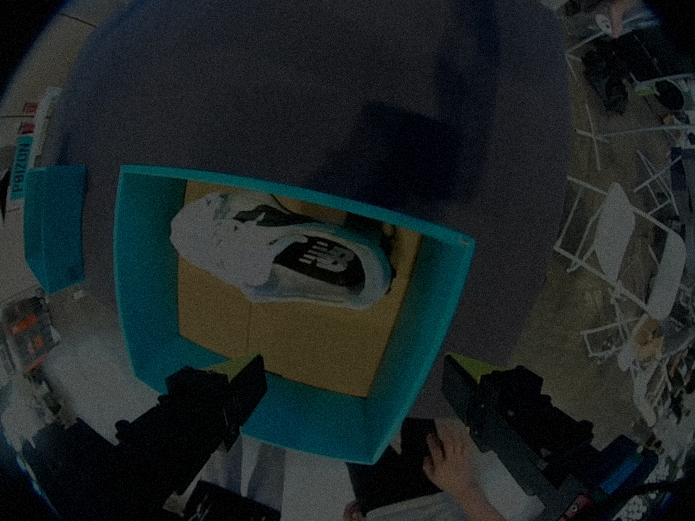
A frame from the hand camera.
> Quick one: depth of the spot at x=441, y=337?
19.8cm.
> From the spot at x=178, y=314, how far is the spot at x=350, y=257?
32.8cm.
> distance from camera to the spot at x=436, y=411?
38.3cm.
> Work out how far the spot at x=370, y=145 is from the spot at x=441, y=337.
24.3cm.
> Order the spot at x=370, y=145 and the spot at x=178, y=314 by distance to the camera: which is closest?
The spot at x=370, y=145.
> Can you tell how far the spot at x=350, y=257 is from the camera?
28.0cm.
